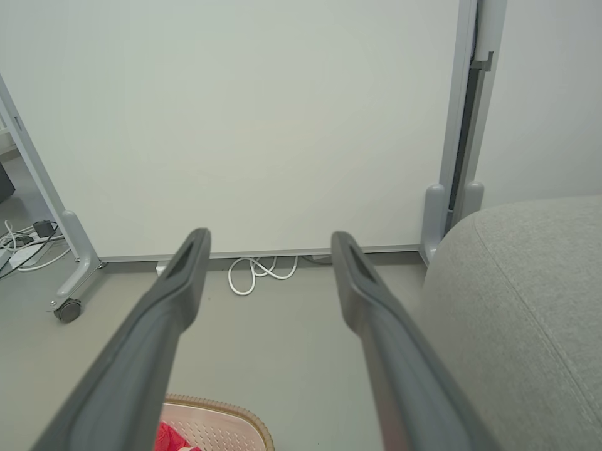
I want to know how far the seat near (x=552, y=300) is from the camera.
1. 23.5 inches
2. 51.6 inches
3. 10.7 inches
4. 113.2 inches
3. 10.7 inches
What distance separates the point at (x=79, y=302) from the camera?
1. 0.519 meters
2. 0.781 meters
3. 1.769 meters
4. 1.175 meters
2. 0.781 meters
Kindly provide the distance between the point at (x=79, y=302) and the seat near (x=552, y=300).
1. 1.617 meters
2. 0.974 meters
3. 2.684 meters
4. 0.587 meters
2. 0.974 meters
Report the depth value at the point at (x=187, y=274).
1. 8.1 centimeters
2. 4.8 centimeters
1. 8.1 centimeters
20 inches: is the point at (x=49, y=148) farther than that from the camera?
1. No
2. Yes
2. Yes
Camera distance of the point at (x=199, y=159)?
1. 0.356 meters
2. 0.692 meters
2. 0.692 meters
